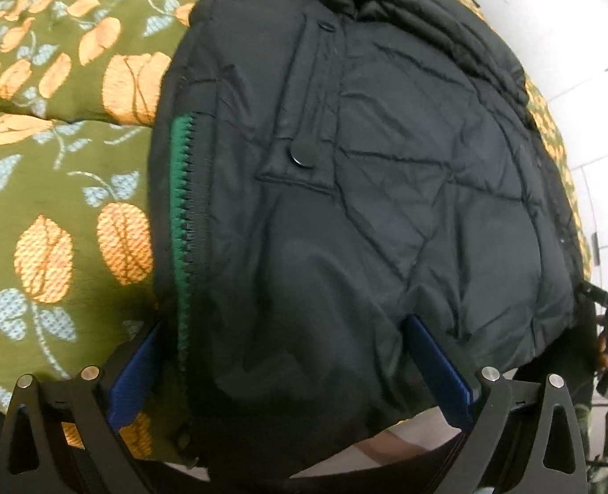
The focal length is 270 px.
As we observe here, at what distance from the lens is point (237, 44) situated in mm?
101

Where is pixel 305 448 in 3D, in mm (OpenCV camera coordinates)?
(2, 73, 80)

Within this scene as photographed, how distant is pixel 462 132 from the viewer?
16.1 centimetres

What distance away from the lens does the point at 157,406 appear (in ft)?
0.26

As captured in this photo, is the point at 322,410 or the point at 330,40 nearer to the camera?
the point at 322,410

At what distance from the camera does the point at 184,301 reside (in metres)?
0.08

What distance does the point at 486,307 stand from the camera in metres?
0.12

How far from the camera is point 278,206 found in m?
0.10

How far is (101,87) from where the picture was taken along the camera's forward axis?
0.10 metres

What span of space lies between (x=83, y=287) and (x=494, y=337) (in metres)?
0.19

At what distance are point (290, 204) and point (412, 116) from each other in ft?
0.35

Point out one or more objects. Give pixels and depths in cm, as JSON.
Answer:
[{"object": "green zipper", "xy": [180, 209], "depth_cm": 8.3}, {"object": "black quilted puffer jacket", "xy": [381, 174], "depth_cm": 12.2}]

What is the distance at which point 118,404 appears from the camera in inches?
2.17

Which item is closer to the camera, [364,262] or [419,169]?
[364,262]

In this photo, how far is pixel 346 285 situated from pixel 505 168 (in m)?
0.19

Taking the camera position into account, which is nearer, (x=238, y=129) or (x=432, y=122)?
(x=238, y=129)

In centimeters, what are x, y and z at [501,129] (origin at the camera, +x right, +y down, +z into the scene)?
(19.1, -10.9, 19.4)

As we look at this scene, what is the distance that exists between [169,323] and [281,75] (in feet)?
0.38
